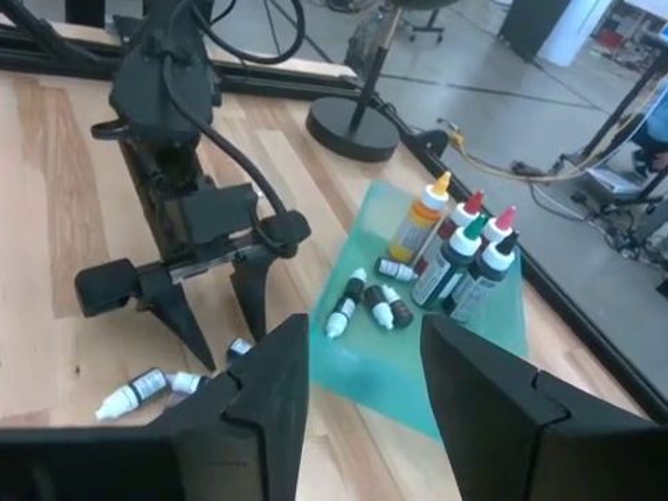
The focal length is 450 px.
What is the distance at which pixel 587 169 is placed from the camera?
10.910 feet

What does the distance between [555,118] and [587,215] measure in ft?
5.38

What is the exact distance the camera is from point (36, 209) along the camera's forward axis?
1.363ft

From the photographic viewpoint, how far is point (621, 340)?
209.6 cm

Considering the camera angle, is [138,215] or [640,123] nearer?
[138,215]

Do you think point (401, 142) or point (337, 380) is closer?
point (337, 380)

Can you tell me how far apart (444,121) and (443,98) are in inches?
17.81

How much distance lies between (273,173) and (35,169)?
0.27 m

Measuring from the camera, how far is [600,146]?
3474mm

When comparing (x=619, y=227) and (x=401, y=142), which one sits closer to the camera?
(x=401, y=142)

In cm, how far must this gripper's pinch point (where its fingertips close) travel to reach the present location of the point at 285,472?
4.1

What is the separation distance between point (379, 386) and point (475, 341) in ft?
0.91

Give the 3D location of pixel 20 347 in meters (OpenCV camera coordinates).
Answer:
(-0.228, 0.070, 0.318)

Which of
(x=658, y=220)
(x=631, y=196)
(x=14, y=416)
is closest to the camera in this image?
(x=14, y=416)

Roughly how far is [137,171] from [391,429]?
0.965ft

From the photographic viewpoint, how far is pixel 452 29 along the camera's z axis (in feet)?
17.51

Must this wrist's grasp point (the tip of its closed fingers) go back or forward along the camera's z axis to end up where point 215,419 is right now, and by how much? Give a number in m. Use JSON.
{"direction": "back", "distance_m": 0.050}

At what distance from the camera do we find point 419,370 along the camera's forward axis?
0.42 meters

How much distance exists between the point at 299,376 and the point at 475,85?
4.59m

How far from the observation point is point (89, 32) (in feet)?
2.25

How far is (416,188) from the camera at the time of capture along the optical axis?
0.69 meters

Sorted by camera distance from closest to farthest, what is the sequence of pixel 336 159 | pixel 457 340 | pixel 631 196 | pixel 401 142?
pixel 457 340
pixel 336 159
pixel 401 142
pixel 631 196

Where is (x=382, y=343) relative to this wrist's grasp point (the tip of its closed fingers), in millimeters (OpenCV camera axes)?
(38, 70, 327)

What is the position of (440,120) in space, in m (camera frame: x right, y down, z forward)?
(0.774, -0.948, 3.317)

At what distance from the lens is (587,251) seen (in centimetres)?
264.9

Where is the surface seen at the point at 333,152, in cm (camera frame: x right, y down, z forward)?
(-0.2, -14.8, 68.4)

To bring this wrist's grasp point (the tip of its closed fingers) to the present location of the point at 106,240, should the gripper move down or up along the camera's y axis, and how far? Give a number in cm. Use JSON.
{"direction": "up", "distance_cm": 2.9}
